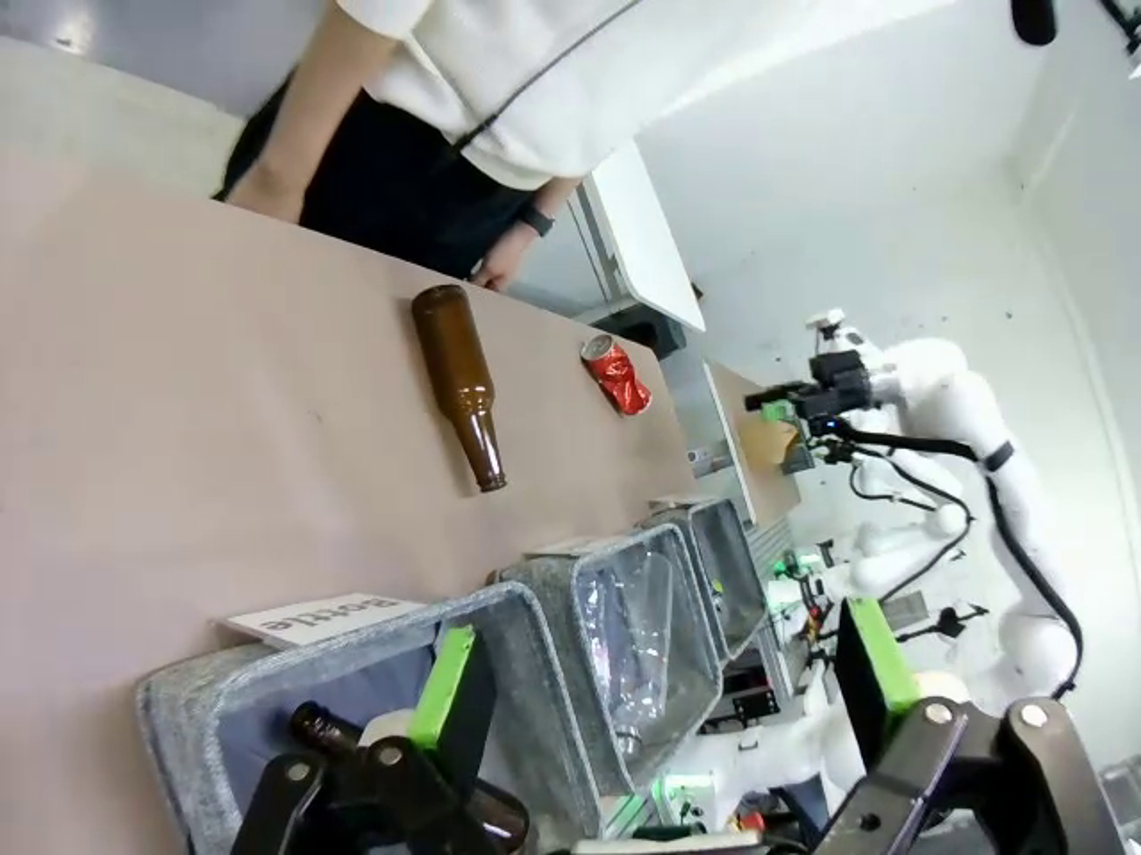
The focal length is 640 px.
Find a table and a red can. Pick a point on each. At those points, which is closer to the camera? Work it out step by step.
Table: at (179, 357), depth ≈ 34.7 cm
Red can: at (615, 374), depth ≈ 90.4 cm
Compare the depths: 34.7 < 90.4
Closer: table
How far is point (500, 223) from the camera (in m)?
0.760
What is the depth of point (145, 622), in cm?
28.2
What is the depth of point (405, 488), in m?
0.511
